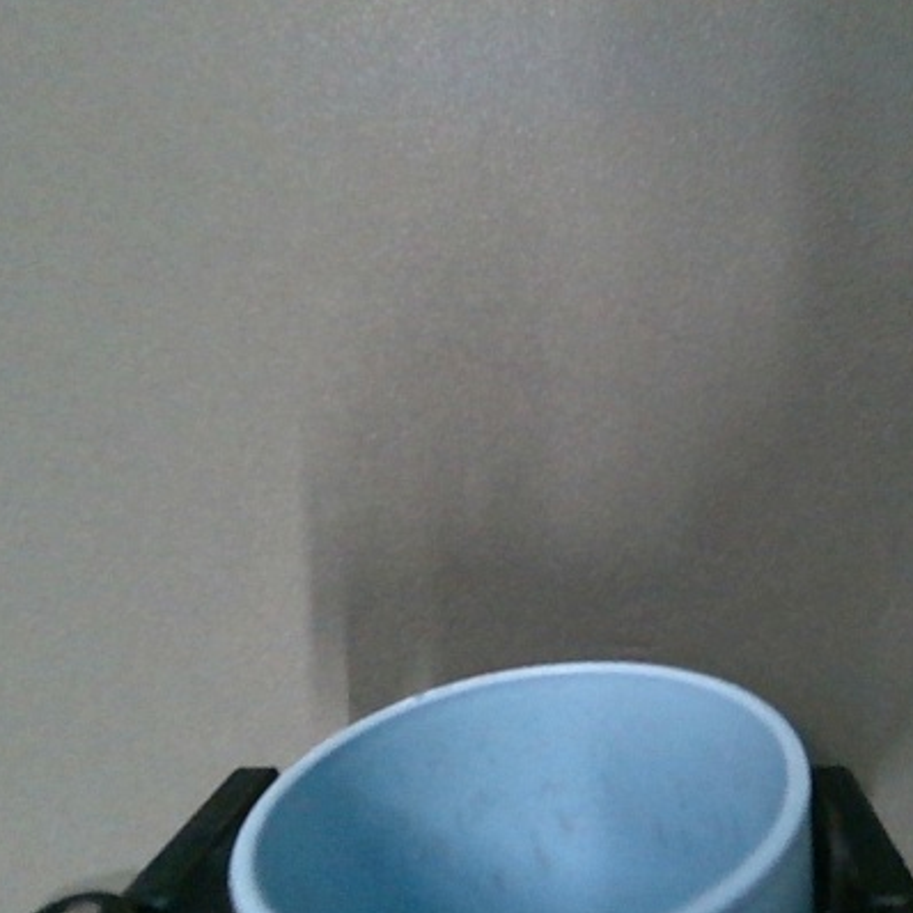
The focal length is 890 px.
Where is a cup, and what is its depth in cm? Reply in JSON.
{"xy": [544, 847], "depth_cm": 15.2}
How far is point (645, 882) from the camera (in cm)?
15.0
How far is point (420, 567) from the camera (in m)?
0.16
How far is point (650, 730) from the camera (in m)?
0.15
